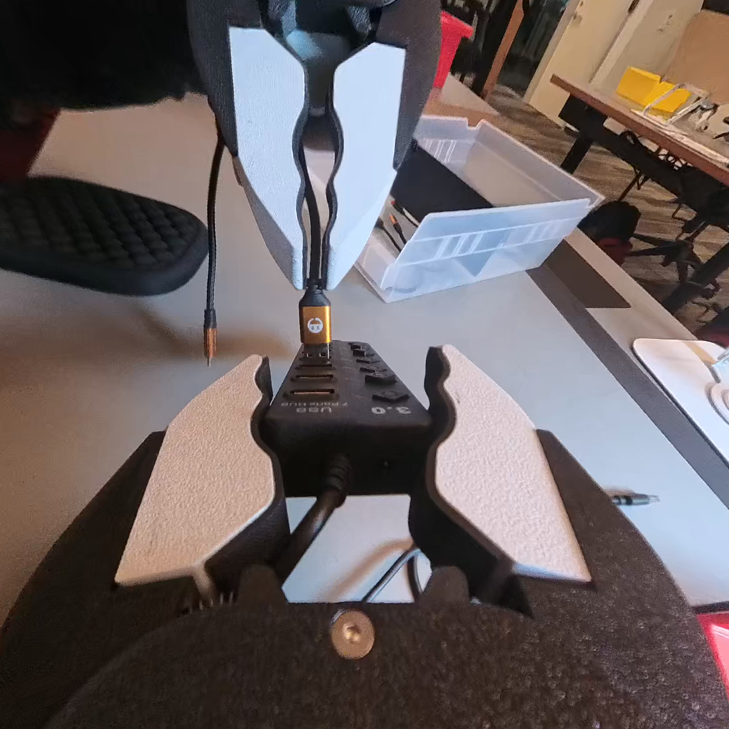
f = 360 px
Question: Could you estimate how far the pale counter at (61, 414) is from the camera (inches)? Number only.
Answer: 8.7

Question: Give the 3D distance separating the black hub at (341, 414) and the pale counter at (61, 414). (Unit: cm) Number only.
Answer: 22.4

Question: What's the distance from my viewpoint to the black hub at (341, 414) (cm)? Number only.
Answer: 9.4

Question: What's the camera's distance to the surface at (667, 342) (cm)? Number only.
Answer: 46.0

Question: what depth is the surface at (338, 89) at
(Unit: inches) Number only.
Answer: 5.6

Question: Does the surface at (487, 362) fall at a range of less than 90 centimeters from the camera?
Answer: Yes.

